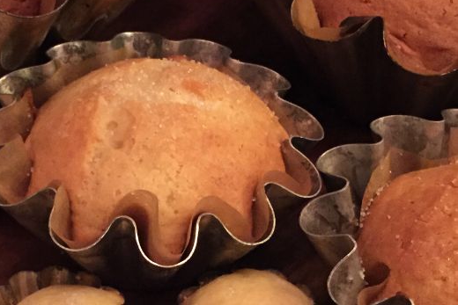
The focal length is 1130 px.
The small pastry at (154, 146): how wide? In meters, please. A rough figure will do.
Close to 0.08 m.
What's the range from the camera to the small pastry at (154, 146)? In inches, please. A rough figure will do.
Roughly 13 in.
